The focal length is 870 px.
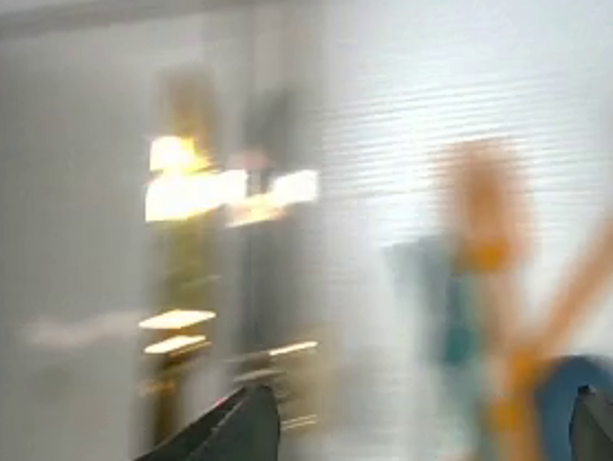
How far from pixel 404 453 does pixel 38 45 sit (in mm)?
232

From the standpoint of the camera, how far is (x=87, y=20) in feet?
1.262

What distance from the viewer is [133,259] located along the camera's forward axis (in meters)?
0.362

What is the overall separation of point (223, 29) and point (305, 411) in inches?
6.14

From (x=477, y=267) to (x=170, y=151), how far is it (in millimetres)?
134

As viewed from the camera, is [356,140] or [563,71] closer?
[563,71]

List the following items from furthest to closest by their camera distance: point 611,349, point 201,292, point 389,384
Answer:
point 201,292 → point 389,384 → point 611,349

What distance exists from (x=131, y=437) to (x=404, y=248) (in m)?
0.134

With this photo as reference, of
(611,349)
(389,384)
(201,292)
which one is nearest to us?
(611,349)

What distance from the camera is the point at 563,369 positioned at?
0.965 ft

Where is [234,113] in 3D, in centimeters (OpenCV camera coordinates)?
(-2.7, -4.6, 35.5)

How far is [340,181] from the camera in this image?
0.336 m

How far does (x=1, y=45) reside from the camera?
398mm

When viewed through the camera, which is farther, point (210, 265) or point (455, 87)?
point (210, 265)

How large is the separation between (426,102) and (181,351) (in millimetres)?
136

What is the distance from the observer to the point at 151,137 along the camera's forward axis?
1.203ft

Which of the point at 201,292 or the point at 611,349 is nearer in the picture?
the point at 611,349

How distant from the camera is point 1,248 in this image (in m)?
0.384

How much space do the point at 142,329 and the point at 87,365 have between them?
28mm

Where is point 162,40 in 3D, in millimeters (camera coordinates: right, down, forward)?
(-58, -77, 371)

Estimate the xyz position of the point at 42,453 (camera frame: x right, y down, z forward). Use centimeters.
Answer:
(-10.7, 9.1, 36.5)

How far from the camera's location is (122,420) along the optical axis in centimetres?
35.4

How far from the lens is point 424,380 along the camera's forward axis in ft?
1.031
